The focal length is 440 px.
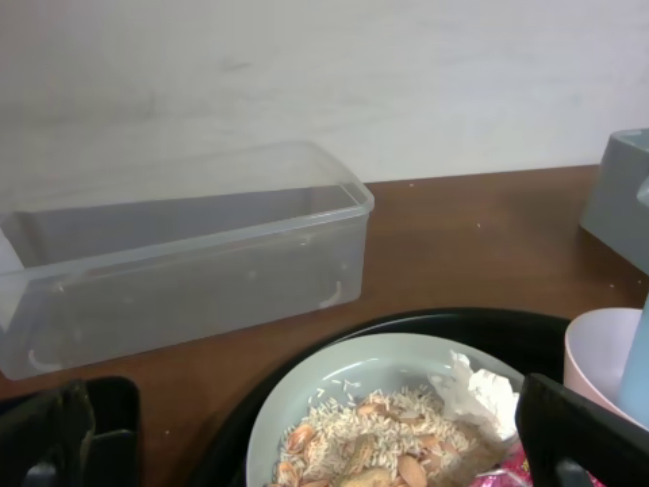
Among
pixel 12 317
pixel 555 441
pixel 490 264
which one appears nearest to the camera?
pixel 555 441

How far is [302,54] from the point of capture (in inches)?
21.04

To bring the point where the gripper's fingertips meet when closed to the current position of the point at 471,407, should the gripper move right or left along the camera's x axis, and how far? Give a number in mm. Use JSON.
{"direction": "right", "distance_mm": 92}

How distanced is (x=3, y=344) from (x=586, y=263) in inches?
19.81

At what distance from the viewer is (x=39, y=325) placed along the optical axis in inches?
11.77

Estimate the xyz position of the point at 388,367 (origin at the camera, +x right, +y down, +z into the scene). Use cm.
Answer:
(4.5, 8.8, 31.3)

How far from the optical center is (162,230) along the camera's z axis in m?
0.476

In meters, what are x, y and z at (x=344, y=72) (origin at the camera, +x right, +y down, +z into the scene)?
(0.024, -0.214, 0.551)

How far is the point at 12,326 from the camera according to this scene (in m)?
0.293

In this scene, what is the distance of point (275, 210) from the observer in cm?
50.3

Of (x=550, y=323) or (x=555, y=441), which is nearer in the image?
(x=555, y=441)

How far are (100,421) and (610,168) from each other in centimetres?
51.2

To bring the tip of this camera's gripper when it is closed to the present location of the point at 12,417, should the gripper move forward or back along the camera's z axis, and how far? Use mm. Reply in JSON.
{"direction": "back", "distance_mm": 24}

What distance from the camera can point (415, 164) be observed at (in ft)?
2.050

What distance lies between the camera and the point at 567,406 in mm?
80

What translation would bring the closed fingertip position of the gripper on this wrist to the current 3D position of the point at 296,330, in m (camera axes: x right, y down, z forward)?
(-0.019, 0.038, 0.269)

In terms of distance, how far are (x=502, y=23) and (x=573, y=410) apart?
22.99 inches

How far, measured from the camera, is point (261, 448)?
0.830 feet

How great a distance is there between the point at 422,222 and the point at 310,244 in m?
0.225

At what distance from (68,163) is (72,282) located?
34.7 cm

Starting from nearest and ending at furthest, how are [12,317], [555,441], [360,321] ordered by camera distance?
[555,441] < [12,317] < [360,321]

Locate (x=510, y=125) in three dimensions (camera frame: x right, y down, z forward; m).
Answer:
(0.256, -0.163, 0.614)

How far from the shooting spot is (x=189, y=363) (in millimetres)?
336

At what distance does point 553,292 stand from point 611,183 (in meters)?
0.151

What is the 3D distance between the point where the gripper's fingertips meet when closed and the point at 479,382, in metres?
0.197

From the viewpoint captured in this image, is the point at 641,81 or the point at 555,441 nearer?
the point at 555,441

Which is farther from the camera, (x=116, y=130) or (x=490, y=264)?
(x=116, y=130)
